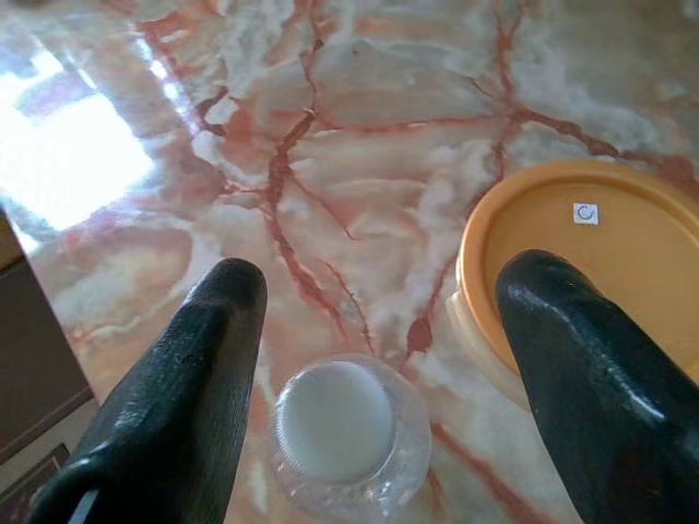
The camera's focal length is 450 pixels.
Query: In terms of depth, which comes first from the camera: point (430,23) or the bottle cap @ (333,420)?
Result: The bottle cap @ (333,420) sits closer.
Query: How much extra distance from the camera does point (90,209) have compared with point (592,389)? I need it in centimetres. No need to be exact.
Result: Looks like 24 cm.
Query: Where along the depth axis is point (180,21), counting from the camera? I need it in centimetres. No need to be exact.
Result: Estimated at 40 cm.
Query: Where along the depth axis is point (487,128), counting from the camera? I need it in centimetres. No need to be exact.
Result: Estimated at 32 cm.
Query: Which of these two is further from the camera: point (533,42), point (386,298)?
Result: Point (533,42) sits farther back.
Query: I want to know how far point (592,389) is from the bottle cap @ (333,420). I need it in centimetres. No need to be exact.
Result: Looks like 6 cm.
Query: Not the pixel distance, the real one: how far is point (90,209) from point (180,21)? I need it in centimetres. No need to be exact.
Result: Roughly 21 cm.
